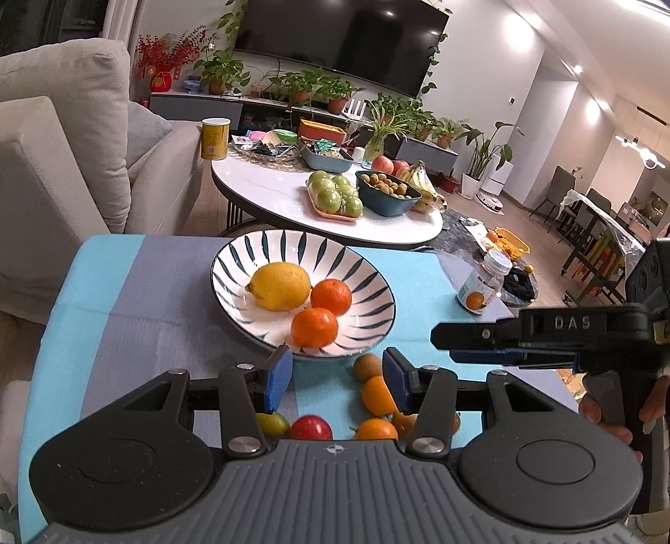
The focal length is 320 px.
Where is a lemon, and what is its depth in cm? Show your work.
Position in the image: (279, 286)
Edge pixels: (248, 289), (310, 284)
Size in the image = √((310 − 248)² + (289 − 284)²) = 62 px
True size ≈ 5.6 cm
Depth = focal length × true size ÷ size in the image = 320 × 5.6 ÷ 62 = 28.9 cm
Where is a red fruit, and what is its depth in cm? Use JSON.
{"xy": [311, 427], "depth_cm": 18.9}
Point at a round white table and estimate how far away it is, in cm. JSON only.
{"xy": [272, 197], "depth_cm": 74.4}
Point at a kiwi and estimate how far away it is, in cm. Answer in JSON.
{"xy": [367, 366], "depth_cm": 25.4}
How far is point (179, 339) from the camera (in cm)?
23.7
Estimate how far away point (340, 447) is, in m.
0.06
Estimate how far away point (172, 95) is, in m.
1.64
